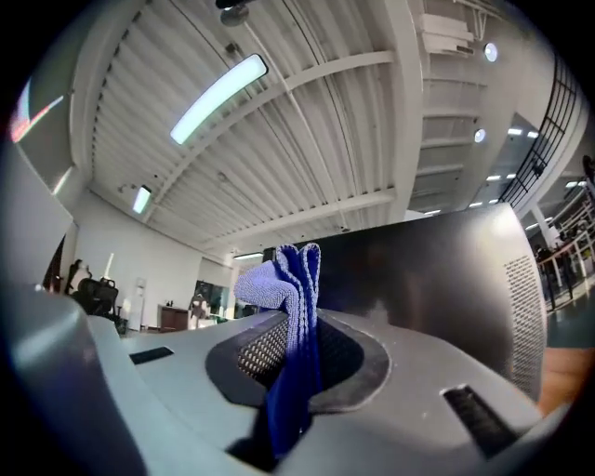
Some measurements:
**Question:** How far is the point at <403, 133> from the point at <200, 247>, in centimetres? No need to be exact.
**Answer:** Approximately 571 cm.

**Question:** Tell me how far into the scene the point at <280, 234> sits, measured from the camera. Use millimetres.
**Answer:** Approximately 3728 mm.

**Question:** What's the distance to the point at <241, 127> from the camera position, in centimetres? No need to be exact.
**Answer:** Approximately 135 cm.

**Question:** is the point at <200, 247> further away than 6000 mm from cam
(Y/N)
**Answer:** N.

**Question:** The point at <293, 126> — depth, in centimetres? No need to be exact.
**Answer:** Approximately 138 cm.

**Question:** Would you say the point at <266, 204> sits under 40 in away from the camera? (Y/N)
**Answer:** N.

